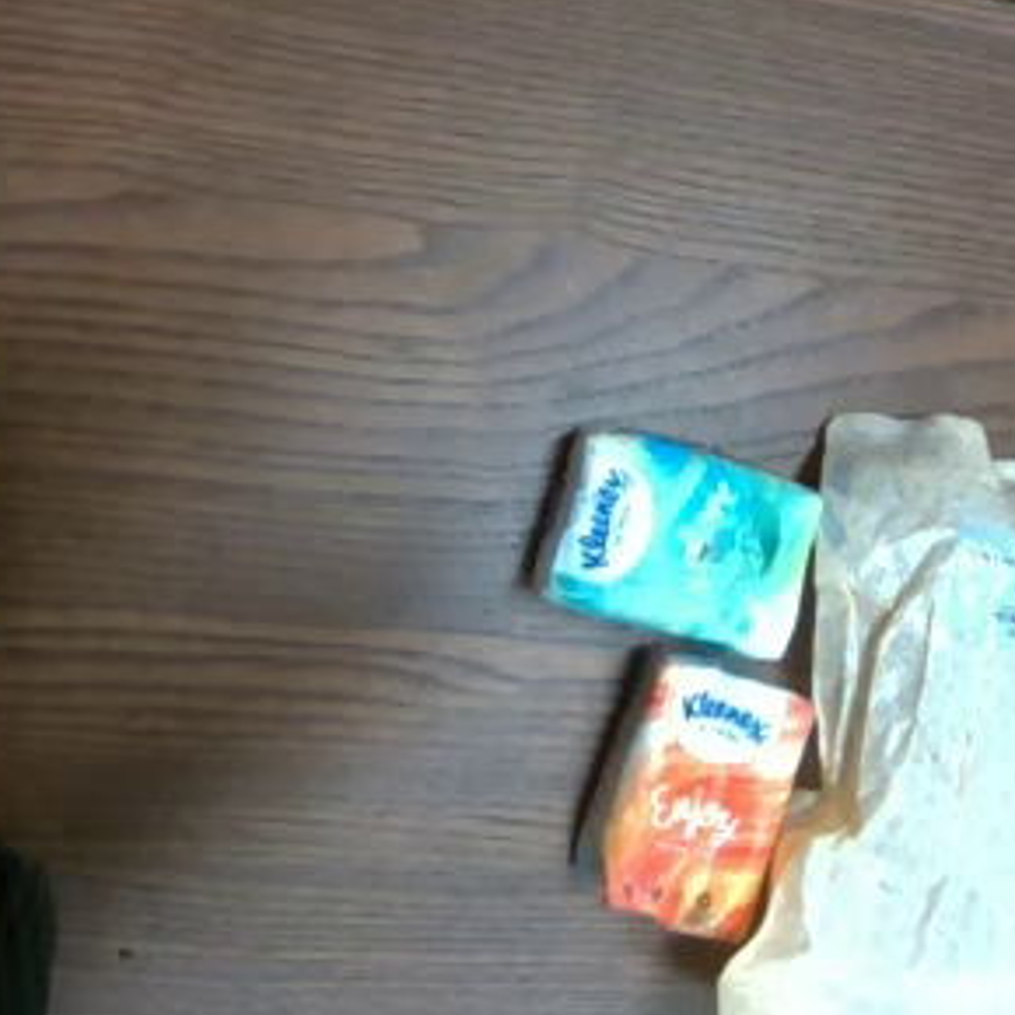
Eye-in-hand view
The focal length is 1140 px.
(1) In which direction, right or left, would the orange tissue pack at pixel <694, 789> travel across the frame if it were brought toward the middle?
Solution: left
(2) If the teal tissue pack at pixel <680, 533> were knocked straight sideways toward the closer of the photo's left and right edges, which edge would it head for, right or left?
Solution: right
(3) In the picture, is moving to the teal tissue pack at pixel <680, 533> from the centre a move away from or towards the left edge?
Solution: away from
